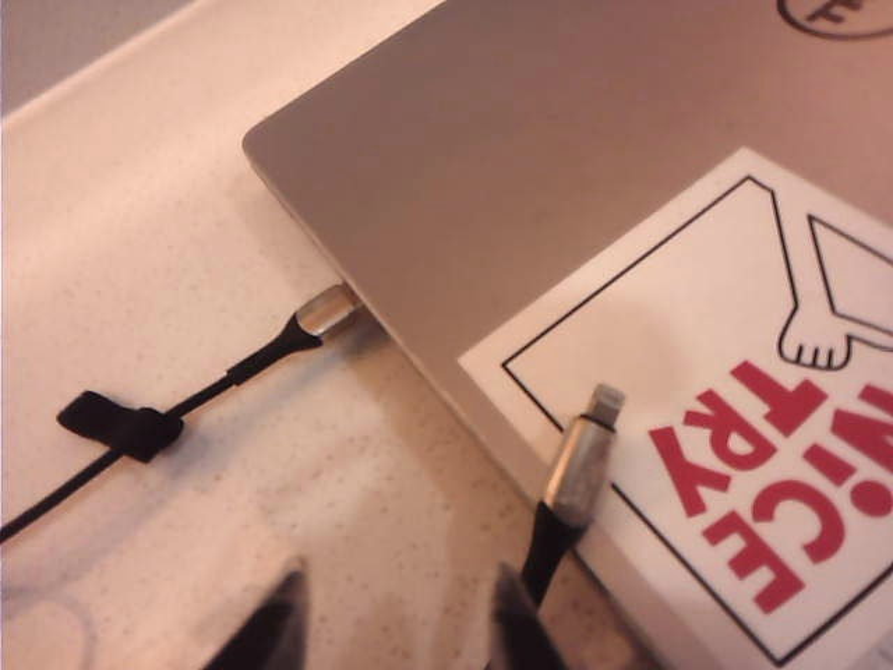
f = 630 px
Give me the in-plane correction for aiming the gripper at the sticker at (736,314). [cm]
=> 6.8 to the right; 1.7 up
Compute the x-y correction (gripper frame, no approach) needed to point the gripper at the laptop. [cm]
=> 2.0 to the right; 3.9 up
Forward distance along the tool axis, fingertips to the sticker at (736,314)? [cm]
=> 5.7
What forward distance along the approach axis separates the fingertips from the laptop? [cm]
=> 12.7
